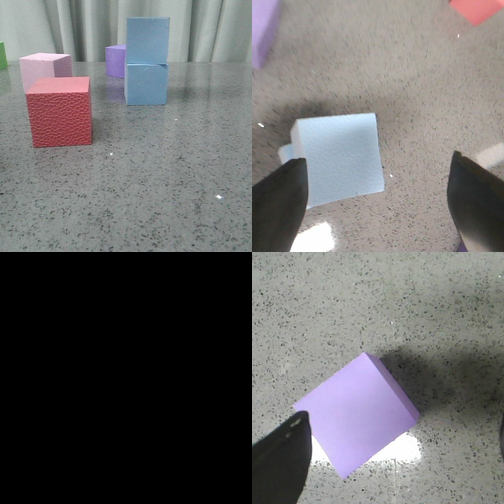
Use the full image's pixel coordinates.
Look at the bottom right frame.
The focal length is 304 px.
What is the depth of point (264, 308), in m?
0.28
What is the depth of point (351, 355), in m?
0.27
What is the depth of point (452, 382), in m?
0.26
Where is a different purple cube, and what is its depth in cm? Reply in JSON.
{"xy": [356, 412], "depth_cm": 20.0}
